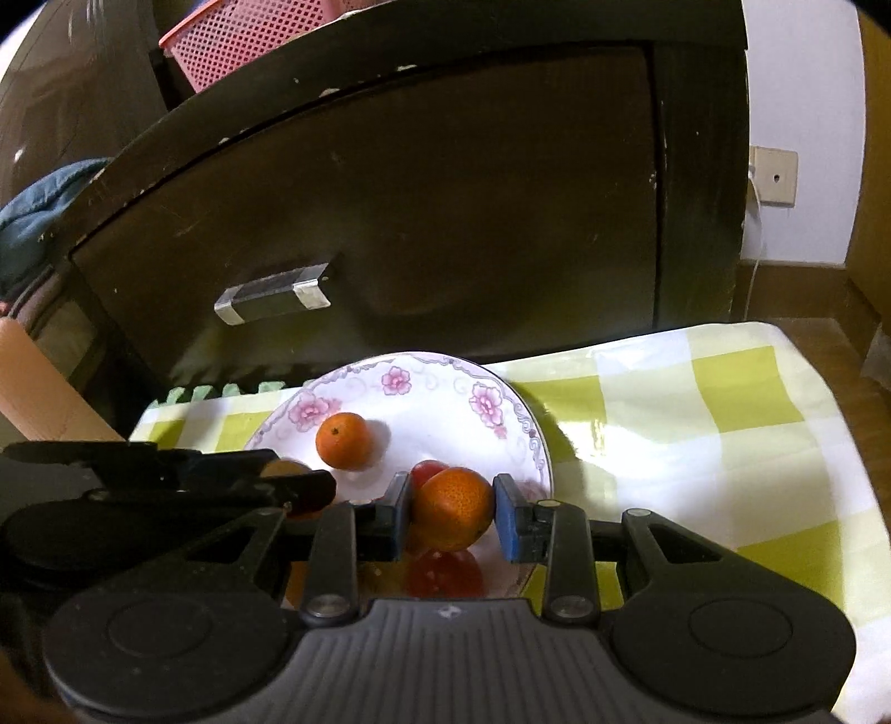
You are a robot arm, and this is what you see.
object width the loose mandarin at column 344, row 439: 35 mm
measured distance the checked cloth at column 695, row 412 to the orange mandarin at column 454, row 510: 146 mm
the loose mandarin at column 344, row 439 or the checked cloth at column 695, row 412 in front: The checked cloth
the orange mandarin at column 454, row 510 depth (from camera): 129 mm
